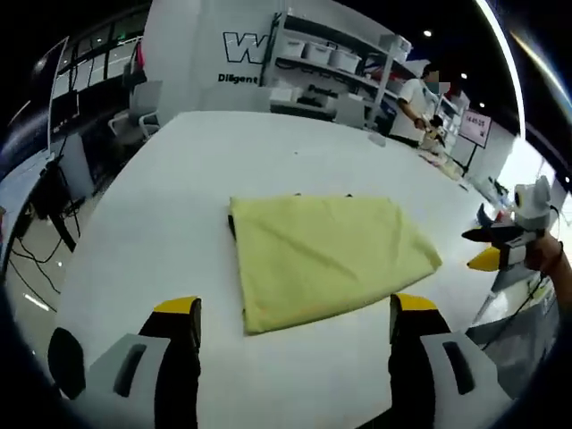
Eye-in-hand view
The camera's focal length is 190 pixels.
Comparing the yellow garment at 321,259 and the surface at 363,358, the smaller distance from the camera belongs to the surface at 363,358.
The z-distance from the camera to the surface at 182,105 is 1866 mm.
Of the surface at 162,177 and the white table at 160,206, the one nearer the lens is the white table at 160,206.
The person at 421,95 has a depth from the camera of 1077 mm.
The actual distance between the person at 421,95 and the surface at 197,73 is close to 2517 mm.
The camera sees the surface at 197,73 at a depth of 1719 mm.
